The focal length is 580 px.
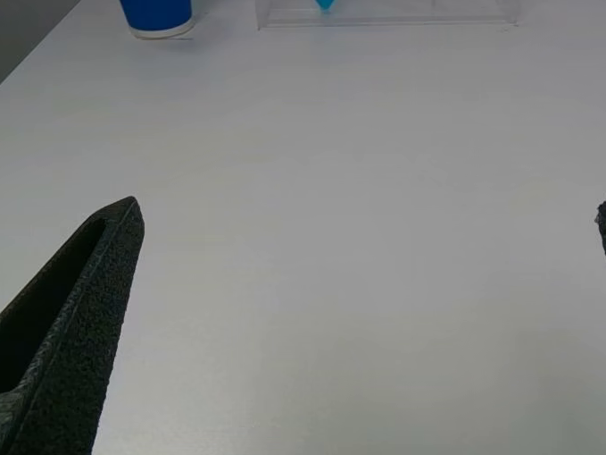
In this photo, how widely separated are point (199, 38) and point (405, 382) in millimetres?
390

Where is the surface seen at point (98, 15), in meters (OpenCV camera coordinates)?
(-0.199, -0.207, 0.573)

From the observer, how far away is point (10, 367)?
85 mm

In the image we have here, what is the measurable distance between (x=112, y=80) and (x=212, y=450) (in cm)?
33.9

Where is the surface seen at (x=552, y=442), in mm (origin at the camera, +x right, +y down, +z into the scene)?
(98, 84, 219)

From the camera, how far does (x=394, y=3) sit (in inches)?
21.38

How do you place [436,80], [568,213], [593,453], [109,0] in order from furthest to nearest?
[109,0], [436,80], [568,213], [593,453]

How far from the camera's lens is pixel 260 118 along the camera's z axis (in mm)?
412

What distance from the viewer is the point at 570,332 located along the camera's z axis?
256 millimetres

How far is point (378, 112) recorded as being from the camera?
0.408 meters

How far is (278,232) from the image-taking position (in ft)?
1.053

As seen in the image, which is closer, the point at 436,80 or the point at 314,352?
the point at 314,352

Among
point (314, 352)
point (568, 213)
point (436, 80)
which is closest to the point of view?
point (314, 352)

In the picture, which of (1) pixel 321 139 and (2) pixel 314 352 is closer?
(2) pixel 314 352

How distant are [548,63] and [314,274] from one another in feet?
0.952

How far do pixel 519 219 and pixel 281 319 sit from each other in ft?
0.477

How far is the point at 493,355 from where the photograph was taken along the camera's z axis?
0.251 metres

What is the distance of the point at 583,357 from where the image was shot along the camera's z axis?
246 millimetres

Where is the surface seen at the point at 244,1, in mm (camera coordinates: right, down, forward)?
(-58, -229, 588)

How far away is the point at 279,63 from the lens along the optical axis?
0.474 m

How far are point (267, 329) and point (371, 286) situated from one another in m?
0.056

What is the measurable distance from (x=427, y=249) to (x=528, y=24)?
1.028 feet

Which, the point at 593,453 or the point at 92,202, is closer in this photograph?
the point at 593,453
